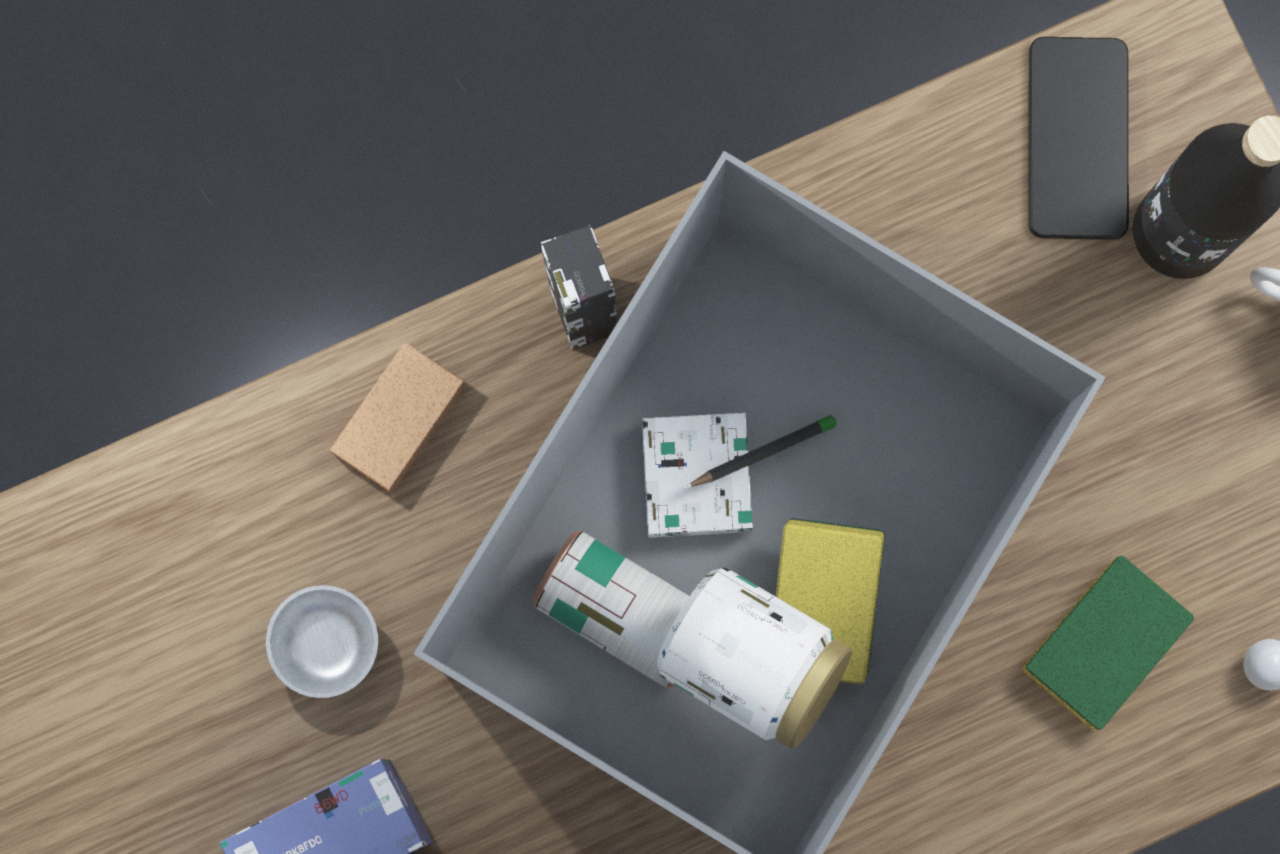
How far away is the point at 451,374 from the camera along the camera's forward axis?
2059 mm

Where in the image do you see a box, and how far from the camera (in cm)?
[686, 461], 204.1 cm

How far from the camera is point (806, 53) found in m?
2.899

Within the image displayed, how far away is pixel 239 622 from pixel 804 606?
42.2 cm

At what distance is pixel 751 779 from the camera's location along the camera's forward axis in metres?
2.039

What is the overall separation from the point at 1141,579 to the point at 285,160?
3.923ft

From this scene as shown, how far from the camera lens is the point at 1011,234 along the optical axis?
2.093 m

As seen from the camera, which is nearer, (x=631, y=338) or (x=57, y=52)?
(x=631, y=338)

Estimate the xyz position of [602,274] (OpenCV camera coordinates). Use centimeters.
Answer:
(-2.6, -10.5, 189.7)

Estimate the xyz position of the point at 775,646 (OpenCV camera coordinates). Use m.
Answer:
(0.093, 0.150, 1.891)

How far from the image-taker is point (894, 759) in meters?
2.044

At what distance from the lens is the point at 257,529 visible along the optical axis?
6.783 feet

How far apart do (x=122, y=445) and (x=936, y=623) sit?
623 mm

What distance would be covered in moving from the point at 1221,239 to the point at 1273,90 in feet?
3.325

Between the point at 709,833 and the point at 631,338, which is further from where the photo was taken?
the point at 631,338

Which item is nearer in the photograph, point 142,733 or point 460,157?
point 142,733

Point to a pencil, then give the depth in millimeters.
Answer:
[765,451], 2041 millimeters

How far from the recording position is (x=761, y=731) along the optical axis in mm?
1908

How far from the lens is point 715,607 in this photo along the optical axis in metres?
1.903
